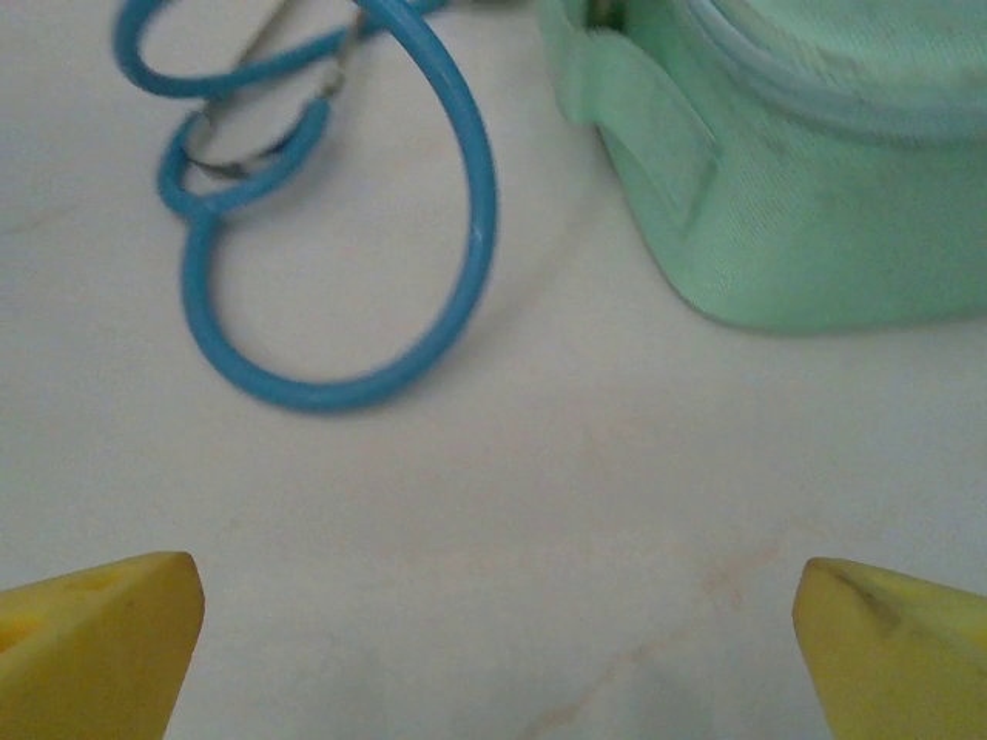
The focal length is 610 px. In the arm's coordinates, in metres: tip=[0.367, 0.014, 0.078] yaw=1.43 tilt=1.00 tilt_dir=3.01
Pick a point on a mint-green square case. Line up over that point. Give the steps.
Mint-green square case: pixel (787, 171)
Spot straight below the gripper: (501, 640)
Gap right in the image: about 0.070 m
Gap up in the image: about 0.097 m
Image right, in the arm's axes = (cos(yaw), sin(yaw)) = (cos(1.43), sin(1.43)) = (0.140, 0.990)
Image up, in the arm's axes = (-sin(yaw), cos(yaw)) = (-0.990, 0.140)
Move = gap right * image right + gap up * image up = 0.070 * (0.140, 0.990) + 0.097 * (-0.990, 0.140) = (-0.086, 0.083) m
New position = tip + move = (0.367, 0.014) + (-0.086, 0.083) = (0.281, 0.097) m
Length of the move = sqrt((-0.086)^2 + 0.083^2) = 0.120 m
Lined up already (within 0.02 m)? 0.120 >= 0.02, so no
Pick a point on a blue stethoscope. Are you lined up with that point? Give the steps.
Blue stethoscope: pixel (295, 150)
Spot straight below the gripper: (501, 640)
Gap right in the image: about -0.073 m
Gap up in the image: about 0.159 m
Image right, in the arm's axes = (cos(yaw), sin(yaw)) = (cos(1.43), sin(1.43)) = (0.140, 0.990)
Image up, in the arm's axes = (-sin(yaw), cos(yaw)) = (-0.990, 0.140)
Move = gap right * image right + gap up * image up = -0.073 * (0.140, 0.990) + 0.159 * (-0.990, 0.140) = (-0.168, -0.050) m
New position = tip + move = (0.367, 0.014) + (-0.168, -0.050) = (0.199, -0.036) m
Length of the move = sqrt((-0.168)^2 + (-0.050)^2) = 0.175 m
Lined up (within 0.02 m)? 0.175 >= 0.02, so no
